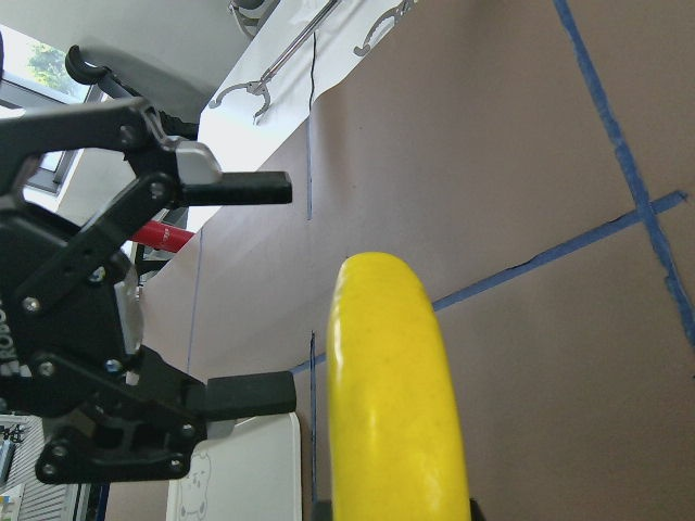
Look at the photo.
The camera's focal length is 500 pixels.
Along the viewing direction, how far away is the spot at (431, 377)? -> 12.7 cm
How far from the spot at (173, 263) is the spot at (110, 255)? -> 102.1 cm
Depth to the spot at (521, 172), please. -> 43.2 cm
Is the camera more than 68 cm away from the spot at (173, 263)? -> yes
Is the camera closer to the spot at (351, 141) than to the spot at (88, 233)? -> no
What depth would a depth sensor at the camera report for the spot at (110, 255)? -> 19.0 cm
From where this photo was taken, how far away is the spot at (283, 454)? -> 60.1 cm
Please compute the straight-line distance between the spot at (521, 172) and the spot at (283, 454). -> 41.9 cm
